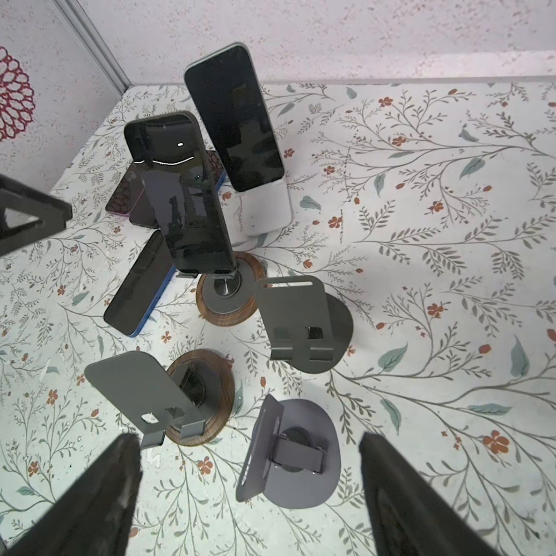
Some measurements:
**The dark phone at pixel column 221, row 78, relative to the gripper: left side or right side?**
left

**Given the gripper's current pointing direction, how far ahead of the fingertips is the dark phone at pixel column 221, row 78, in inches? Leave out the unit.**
12.0

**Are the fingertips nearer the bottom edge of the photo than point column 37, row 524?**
no

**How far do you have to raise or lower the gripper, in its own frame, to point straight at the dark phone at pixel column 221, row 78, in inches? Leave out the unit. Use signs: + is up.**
4.3

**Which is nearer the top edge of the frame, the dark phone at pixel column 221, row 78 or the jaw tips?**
the dark phone at pixel column 221, row 78

